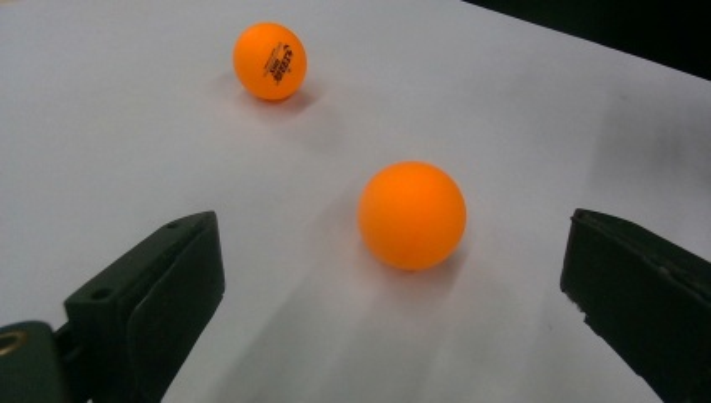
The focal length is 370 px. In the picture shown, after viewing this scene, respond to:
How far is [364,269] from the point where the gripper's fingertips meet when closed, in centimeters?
3.6

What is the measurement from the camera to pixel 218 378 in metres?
0.112

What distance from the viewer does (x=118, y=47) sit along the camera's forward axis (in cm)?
23.5

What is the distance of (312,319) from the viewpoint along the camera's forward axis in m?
0.128

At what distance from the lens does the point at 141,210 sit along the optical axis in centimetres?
15.1

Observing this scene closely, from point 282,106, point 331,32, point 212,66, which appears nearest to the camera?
point 282,106

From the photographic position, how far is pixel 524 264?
153 mm

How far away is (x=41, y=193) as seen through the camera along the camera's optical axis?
0.497 ft

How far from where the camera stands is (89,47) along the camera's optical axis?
9.08 inches

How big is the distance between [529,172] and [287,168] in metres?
0.127

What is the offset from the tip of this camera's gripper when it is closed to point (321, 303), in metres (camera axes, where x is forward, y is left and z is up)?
(0.019, 0.022, -0.029)

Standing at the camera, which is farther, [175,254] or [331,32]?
[331,32]

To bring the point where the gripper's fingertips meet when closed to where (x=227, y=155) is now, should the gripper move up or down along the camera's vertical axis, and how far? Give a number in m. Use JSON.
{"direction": "up", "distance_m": 0.030}

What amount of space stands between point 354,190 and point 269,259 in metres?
0.052

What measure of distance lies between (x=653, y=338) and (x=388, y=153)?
14.3 cm

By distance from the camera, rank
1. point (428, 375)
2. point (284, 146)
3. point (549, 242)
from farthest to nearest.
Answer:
point (284, 146) → point (549, 242) → point (428, 375)

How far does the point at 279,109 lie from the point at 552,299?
0.541ft

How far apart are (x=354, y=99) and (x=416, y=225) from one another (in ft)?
0.415

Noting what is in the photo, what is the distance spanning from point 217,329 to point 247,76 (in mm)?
130

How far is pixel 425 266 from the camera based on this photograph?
5.09 inches

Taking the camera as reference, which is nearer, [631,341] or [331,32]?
[631,341]

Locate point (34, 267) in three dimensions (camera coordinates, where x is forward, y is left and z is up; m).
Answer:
(0.129, 0.115, -0.024)

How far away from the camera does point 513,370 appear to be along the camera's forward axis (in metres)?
0.123

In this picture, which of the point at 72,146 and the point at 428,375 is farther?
the point at 72,146

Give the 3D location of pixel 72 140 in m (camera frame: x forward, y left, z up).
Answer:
(0.174, 0.137, 0.030)

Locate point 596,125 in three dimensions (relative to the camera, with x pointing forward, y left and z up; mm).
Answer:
(232, -154, 49)

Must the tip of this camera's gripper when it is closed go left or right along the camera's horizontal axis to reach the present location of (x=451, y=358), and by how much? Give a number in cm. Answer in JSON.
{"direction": "right", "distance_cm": 2.3}
